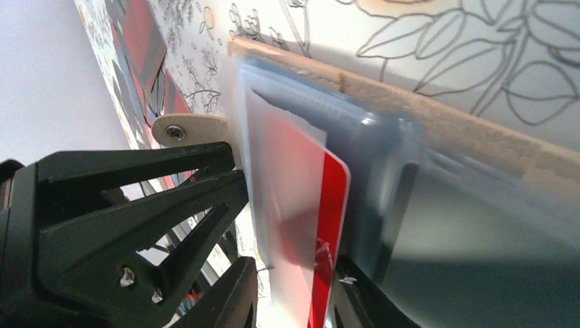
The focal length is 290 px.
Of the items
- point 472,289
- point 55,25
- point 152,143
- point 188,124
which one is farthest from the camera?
point 55,25

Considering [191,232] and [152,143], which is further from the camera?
[152,143]

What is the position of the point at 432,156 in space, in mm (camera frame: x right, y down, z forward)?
(28, -2, 58)

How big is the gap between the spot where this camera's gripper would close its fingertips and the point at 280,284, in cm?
5.2

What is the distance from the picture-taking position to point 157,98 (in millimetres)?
246

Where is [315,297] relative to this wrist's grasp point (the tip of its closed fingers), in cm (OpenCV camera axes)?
(0.7, 1.6, 1.7)

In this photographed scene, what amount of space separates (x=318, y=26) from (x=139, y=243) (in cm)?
9.4

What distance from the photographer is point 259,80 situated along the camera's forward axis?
0.092 metres

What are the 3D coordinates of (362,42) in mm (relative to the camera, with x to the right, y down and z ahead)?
(17, -29, 69)

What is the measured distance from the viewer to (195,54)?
15.2 cm

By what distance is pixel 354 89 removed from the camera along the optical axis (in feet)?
0.235

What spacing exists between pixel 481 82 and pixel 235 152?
0.362ft

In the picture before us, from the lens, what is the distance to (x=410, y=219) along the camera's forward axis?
0.067 m

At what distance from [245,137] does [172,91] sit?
120mm

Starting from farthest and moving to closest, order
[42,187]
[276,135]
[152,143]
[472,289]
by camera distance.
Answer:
1. [152,143]
2. [42,187]
3. [276,135]
4. [472,289]

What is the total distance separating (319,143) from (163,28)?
153 millimetres

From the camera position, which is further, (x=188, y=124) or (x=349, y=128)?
(x=188, y=124)

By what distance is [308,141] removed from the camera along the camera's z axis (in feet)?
0.266

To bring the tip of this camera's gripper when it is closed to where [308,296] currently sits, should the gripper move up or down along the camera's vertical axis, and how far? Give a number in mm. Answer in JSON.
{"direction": "down", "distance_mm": 18}

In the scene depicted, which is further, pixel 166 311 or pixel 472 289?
pixel 166 311

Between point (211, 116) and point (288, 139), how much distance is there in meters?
0.068

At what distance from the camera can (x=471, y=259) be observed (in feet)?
0.193

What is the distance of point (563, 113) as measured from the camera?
4.5 cm

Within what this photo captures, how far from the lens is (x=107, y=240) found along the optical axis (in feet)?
0.320

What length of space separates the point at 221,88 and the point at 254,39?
41 mm

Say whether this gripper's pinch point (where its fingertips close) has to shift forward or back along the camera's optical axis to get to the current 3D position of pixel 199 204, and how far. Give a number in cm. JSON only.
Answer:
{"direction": "forward", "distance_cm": 2.5}

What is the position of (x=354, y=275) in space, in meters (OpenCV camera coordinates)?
(0.017, 0.029, 0.078)
